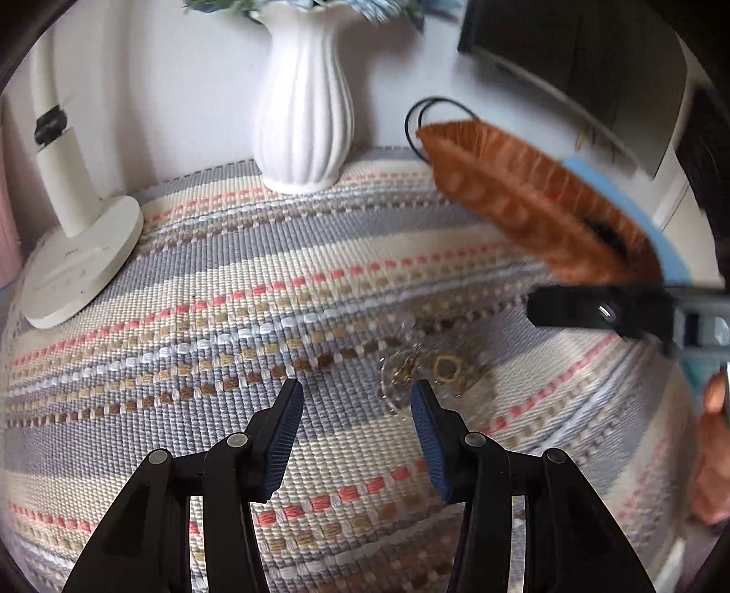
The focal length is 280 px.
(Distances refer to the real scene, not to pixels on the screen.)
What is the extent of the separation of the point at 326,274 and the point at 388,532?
0.152 meters

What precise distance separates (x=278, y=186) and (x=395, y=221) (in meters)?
0.110

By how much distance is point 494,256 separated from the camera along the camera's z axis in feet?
0.706

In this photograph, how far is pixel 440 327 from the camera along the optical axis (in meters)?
0.166

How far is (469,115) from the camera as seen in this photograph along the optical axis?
317 mm

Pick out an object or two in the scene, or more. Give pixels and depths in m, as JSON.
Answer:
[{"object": "white ribbed vase", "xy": [303, 105], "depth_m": 0.162}]

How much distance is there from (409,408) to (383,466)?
0.033 m

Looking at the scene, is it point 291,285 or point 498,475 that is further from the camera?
point 291,285

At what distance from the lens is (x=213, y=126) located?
22.5 centimetres

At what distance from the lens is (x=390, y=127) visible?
0.306 meters

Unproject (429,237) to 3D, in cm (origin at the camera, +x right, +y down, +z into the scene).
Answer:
(5.7, -6.0, 21.8)

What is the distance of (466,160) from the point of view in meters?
0.191

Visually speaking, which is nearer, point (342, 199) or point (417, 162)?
point (342, 199)

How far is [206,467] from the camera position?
0.062 meters

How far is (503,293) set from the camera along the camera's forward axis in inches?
7.52

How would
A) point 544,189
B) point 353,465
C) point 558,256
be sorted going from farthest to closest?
1. point 544,189
2. point 558,256
3. point 353,465

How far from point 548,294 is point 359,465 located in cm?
11.3

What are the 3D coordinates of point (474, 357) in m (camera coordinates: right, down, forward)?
(0.068, 0.027, 0.156)
